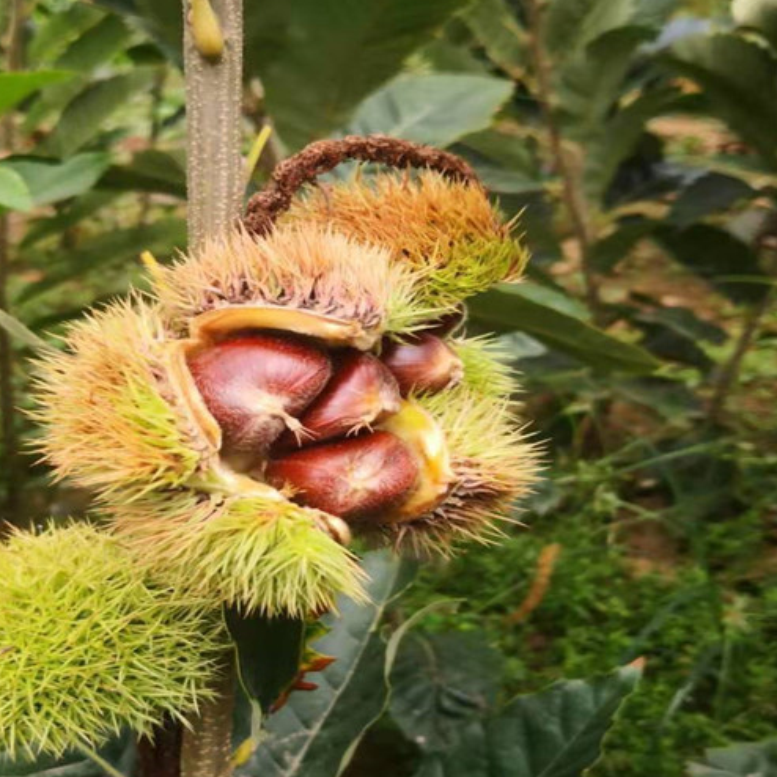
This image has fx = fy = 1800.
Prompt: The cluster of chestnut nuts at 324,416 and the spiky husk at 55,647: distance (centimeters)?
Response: The direct distance between the cluster of chestnut nuts at 324,416 and the spiky husk at 55,647 works out to 6.8 centimeters.

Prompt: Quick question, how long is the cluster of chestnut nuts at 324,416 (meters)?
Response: At its longest, the cluster of chestnut nuts at 324,416 measures roughly 0.047 meters.

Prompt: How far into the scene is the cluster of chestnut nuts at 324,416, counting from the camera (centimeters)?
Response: Relative to the camera, the cluster of chestnut nuts at 324,416 sits at a depth of 33.5 centimeters.

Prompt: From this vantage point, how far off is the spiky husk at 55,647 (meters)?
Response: The spiky husk at 55,647 appears at a camera distance of 0.345 meters.

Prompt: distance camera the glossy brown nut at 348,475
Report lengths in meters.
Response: Seen from the camera, the glossy brown nut at 348,475 lies at a depth of 0.332 meters.

